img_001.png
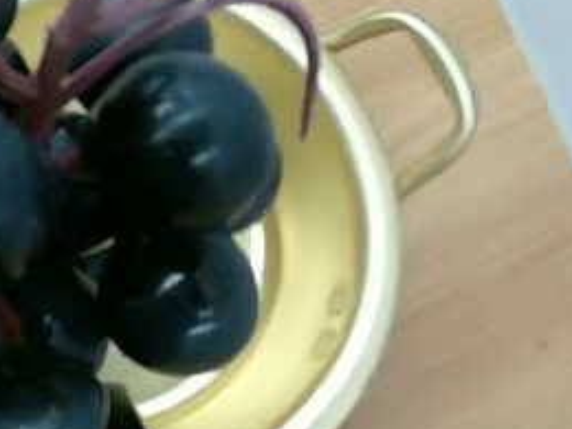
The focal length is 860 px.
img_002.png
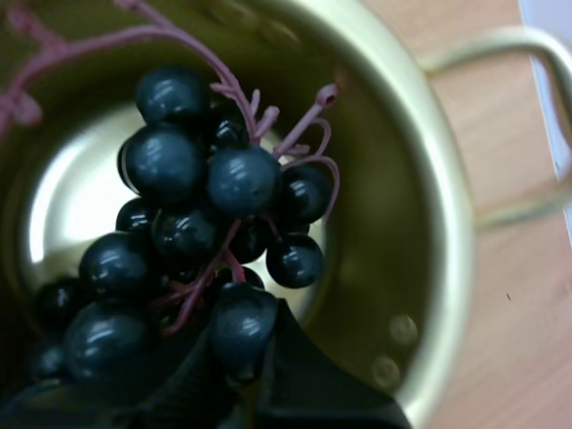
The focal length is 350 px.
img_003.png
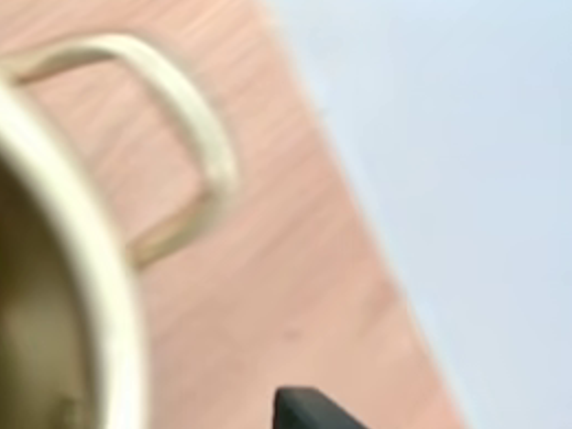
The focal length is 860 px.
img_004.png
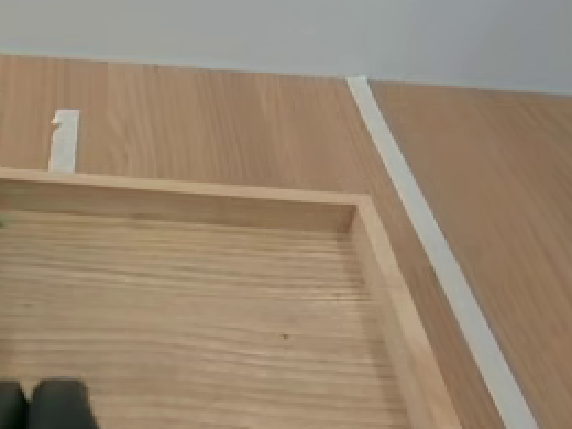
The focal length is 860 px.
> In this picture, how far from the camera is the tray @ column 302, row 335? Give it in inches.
About 12.3 in.
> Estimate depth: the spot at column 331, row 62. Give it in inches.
About 19.7 in.
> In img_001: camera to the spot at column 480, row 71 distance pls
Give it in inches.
About 14.9 in.
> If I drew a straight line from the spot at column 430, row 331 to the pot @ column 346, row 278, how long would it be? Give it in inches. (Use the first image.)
About 3.9 in.
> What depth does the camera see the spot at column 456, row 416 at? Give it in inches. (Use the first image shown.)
About 13.8 in.
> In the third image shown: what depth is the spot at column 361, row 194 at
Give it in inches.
About 13.0 in.
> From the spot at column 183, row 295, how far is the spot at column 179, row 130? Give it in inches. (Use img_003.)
About 2.2 in.
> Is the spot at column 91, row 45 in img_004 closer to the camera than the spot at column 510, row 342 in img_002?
No.
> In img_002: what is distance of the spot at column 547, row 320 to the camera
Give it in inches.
About 8.2 in.
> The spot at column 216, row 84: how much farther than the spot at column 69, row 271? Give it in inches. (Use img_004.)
About 6.3 in.
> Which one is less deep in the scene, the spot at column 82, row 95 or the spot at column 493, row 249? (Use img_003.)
The spot at column 82, row 95.
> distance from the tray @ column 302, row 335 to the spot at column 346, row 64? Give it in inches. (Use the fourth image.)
About 9.2 in.
